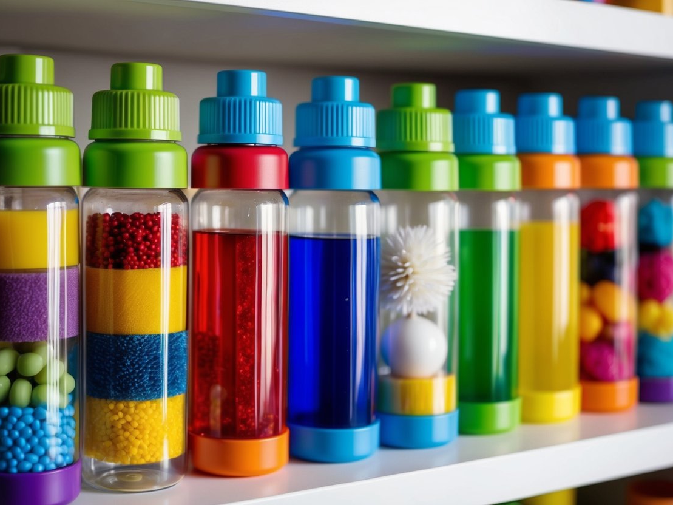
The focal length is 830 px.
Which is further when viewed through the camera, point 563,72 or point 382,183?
point 563,72

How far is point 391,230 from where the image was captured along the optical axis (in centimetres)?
69

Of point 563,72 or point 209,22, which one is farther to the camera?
point 563,72

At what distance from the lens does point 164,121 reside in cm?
56

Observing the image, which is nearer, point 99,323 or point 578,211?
point 99,323

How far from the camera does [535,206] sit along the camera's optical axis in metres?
0.77

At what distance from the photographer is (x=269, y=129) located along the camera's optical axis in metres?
0.59

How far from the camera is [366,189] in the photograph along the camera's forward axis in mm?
626

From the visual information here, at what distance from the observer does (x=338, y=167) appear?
61cm

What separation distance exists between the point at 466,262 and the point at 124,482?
0.34m

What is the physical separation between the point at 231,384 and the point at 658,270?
0.46m

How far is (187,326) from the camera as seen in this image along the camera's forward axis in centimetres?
60

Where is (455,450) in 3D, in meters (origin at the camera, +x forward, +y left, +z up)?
(0.68, -0.10, -0.16)

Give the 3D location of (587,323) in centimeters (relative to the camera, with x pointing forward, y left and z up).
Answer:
(80, -24, -7)

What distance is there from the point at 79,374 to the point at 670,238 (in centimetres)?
59

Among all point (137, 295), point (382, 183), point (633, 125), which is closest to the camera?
point (137, 295)

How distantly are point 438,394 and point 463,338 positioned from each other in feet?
0.23

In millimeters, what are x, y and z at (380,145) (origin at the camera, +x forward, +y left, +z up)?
(676, -36, 87)

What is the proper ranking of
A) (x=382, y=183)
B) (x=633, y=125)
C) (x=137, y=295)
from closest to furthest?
1. (x=137, y=295)
2. (x=382, y=183)
3. (x=633, y=125)

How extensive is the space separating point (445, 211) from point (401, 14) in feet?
0.56

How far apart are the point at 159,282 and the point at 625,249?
474 millimetres

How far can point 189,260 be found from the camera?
658 mm

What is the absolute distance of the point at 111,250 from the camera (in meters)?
0.55
